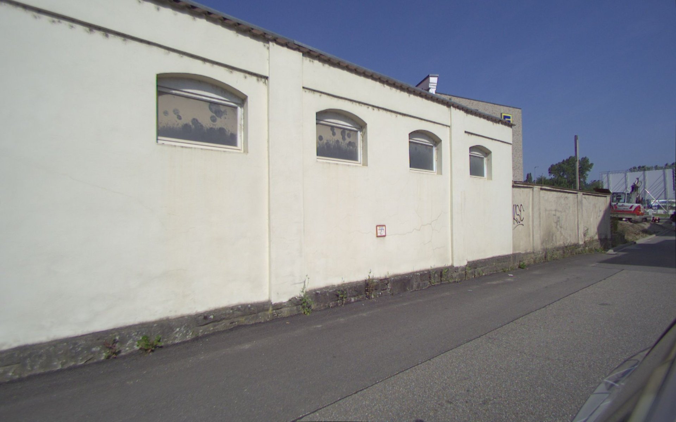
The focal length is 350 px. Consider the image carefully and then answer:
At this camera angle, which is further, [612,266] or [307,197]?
[612,266]

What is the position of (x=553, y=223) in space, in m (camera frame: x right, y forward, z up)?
(7.53, 11.96, -0.56)

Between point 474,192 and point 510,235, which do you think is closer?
point 474,192

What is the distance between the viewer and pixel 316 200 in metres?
5.58

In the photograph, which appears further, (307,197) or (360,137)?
(360,137)

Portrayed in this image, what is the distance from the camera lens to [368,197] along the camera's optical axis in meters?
6.35

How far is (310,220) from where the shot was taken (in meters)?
5.52

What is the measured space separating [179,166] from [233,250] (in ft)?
4.07

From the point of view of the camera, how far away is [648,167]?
3774 cm

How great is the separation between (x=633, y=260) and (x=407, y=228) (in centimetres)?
953

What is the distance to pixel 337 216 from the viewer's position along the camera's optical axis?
19.2 ft

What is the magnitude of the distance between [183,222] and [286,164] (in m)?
1.66

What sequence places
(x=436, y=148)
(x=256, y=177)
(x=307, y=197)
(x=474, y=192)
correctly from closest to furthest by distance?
(x=256, y=177)
(x=307, y=197)
(x=436, y=148)
(x=474, y=192)

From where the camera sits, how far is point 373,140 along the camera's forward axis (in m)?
6.43

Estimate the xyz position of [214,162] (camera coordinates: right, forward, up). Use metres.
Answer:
(-1.54, 4.53, 0.55)

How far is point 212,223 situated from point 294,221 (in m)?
1.20

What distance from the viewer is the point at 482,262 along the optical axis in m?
8.73

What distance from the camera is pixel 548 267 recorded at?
402 inches

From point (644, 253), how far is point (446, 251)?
446 inches

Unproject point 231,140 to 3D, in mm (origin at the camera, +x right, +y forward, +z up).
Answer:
(-1419, 4863, 893)

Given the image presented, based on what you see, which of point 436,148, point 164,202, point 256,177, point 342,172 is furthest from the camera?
point 436,148

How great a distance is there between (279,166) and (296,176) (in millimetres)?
307

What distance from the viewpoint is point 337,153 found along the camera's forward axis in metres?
6.12
